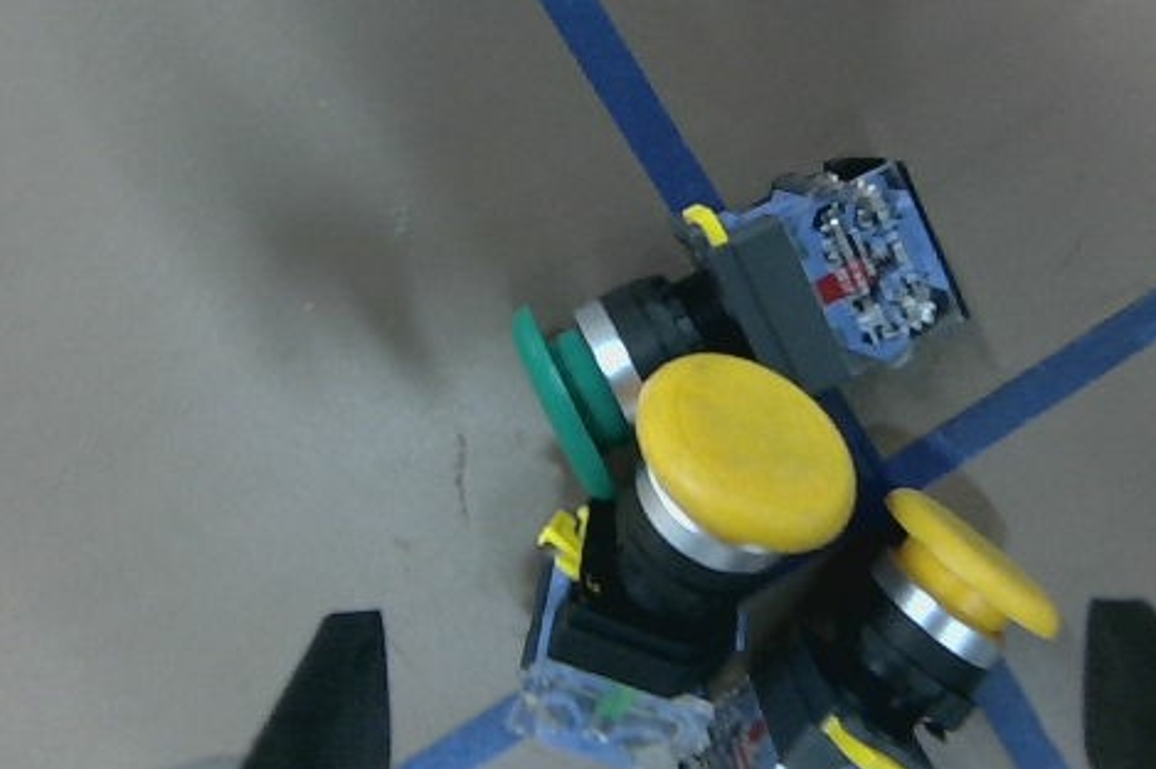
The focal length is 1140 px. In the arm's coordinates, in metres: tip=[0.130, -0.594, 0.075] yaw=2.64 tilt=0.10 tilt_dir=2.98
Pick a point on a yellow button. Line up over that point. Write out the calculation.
Yellow button: at (743, 449)
Spot straight below the gripper: (701, 566)
Error right in the image ≈ 0.007 m
Error up in the image ≈ 0.019 m
Image right, in the arm's axes = (cos(yaw), sin(yaw)) = (cos(2.64), sin(2.64)) = (-0.877, 0.481)
Image up, in the arm's axes = (-sin(yaw), cos(yaw)) = (-0.481, -0.877)
Move = error right × image right + error up × image up = 0.007 × (-0.877, 0.481) + 0.019 × (-0.481, -0.877) = (-0.015, -0.013) m
New position = tip + move = (0.130, -0.594) + (-0.015, -0.013) = (0.115, -0.607) m
Distance to move = √((-0.015)² + (-0.013)²) = 0.01985 m
Lined up before the move (within 0.02 m)? 0.01985 < 0.02, so yes
